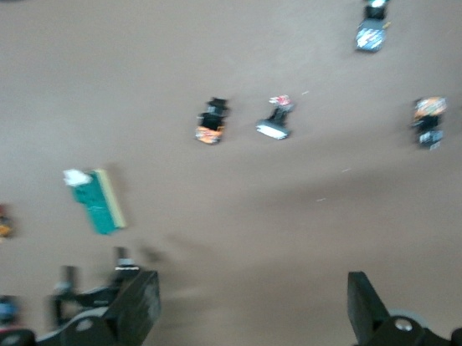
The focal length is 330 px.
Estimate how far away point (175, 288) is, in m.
0.649
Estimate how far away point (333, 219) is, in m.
0.565
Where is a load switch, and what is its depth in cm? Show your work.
Location: (98, 201)
Opposite edges: (84, 172), (110, 232)
Apparent span = √((110 − 84)² + (232 − 172)²) = 65 px
Real span ≈ 12.2 cm
Distance from the camera = focal length × real span ÷ apparent span = 330 × 12.2 ÷ 65 = 61.9 cm
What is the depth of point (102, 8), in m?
0.541
